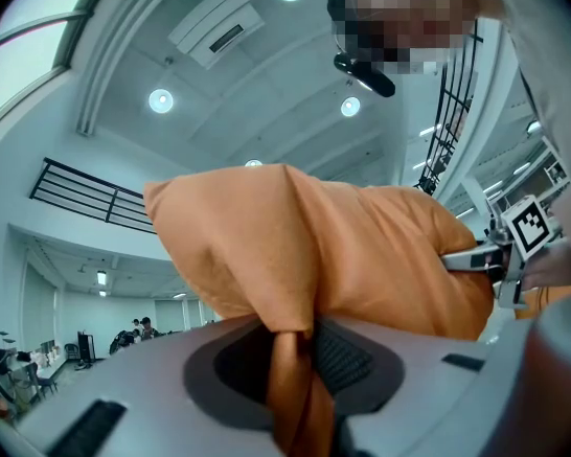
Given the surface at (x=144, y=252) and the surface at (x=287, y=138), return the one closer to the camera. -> Of the surface at (x=287, y=138) and the surface at (x=144, y=252), the one nearer the lens is the surface at (x=144, y=252).
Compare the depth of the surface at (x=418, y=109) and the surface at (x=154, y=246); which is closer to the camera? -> The surface at (x=418, y=109) and the surface at (x=154, y=246) differ in depth, and the closer of them is the surface at (x=154, y=246).
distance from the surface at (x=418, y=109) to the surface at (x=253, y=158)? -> The distance separating the surface at (x=418, y=109) and the surface at (x=253, y=158) is roughly 6.27 m.
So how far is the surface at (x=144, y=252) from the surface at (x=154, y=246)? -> The direct distance between the surface at (x=144, y=252) and the surface at (x=154, y=246) works out to 0.23 m.
